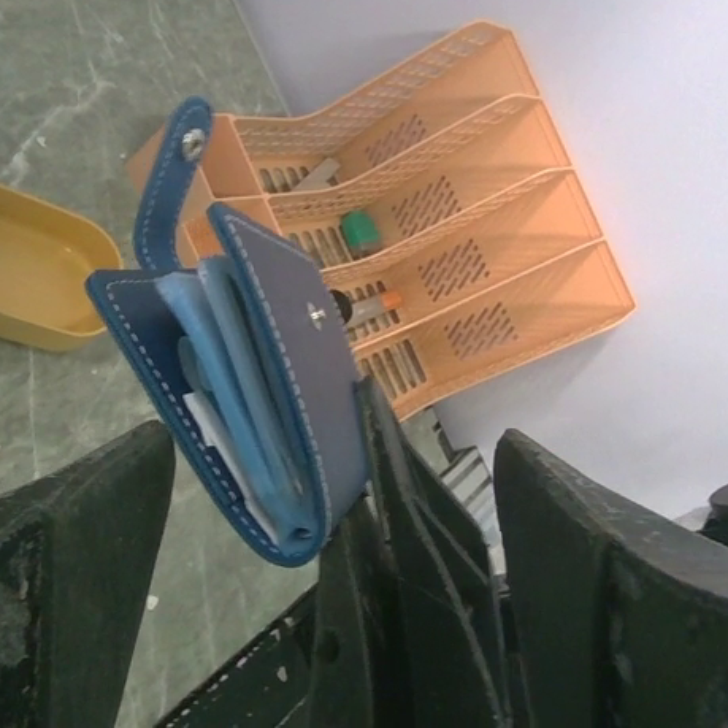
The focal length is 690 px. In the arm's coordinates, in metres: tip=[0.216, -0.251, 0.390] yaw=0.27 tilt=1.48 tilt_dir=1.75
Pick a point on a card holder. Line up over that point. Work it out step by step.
Card holder: at (224, 327)
Spot straight below the gripper: (322, 435)
Error right in the picture ≈ -0.026 m
Error up in the picture ≈ 0.018 m
Picture right, in the arm's axes = (cos(yaw), sin(yaw)) = (cos(0.27), sin(0.27)) = (0.964, 0.267)
Picture up, in the arm's axes = (-sin(yaw), cos(yaw)) = (-0.267, 0.964)
Move = error right × picture right + error up × picture up = -0.026 × (0.964, 0.267) + 0.018 × (-0.267, 0.964) = (-0.030, 0.010) m
Goal = tip + move = (0.216, -0.251) + (-0.030, 0.010) = (0.186, -0.241) m
Length of the move = √((-0.030)² + 0.010²) = 0.032 m
Lined up to begin with (within 0.02 m)? 0.032 ≥ 0.02, so no
